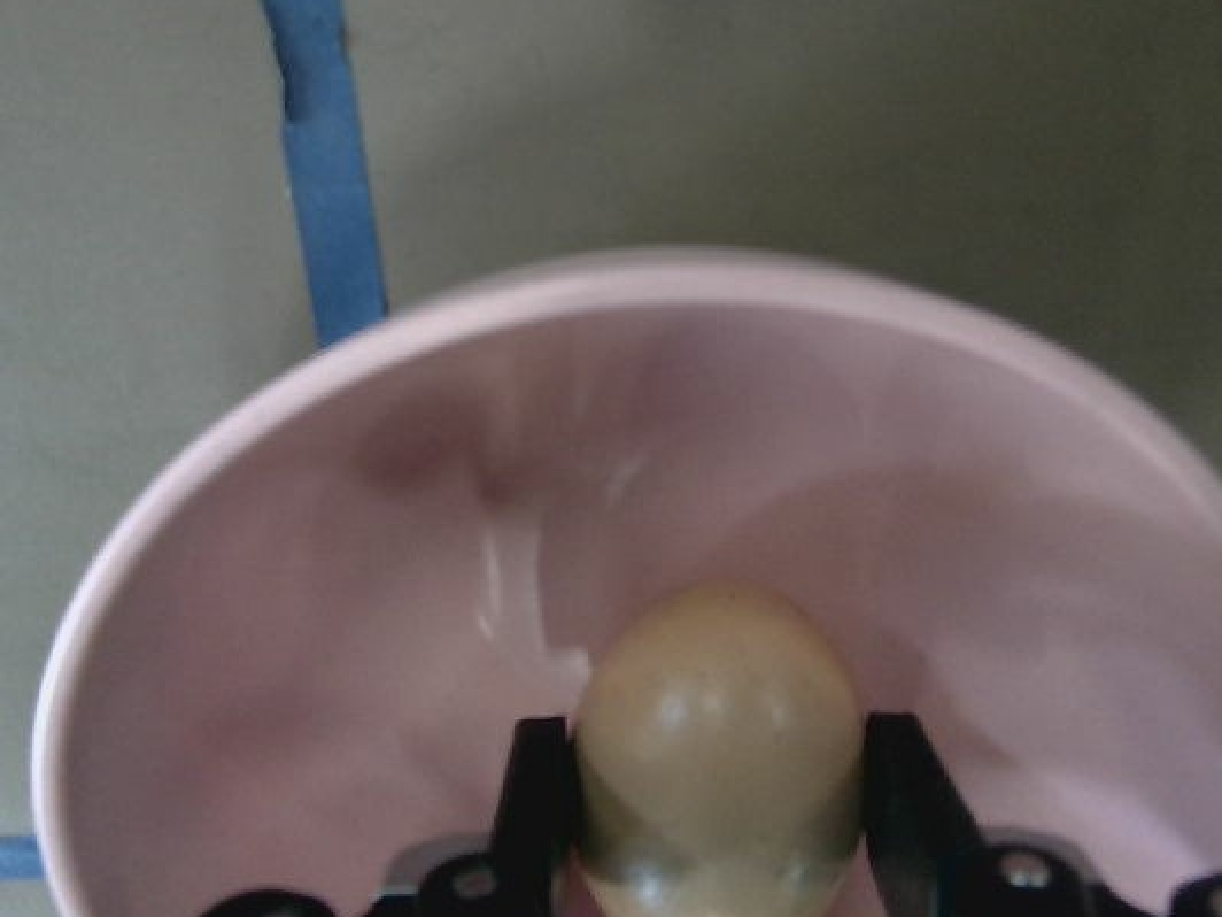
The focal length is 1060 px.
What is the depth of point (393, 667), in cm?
16.0
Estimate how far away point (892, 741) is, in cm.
14.6
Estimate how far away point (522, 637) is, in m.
0.164
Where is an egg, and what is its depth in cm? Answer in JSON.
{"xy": [720, 722], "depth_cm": 13.8}
